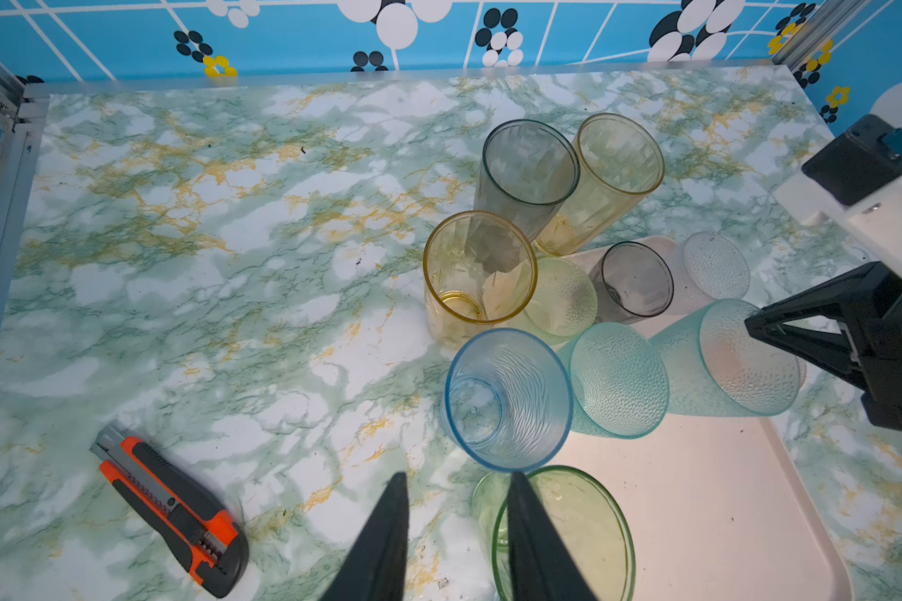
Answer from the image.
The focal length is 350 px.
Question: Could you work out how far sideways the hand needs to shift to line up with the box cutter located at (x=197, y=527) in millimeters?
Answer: For the box cutter: 200 mm to the left.

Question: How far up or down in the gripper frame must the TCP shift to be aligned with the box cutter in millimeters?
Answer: 189 mm down.

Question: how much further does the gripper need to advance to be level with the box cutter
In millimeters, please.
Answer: 106 mm ahead.

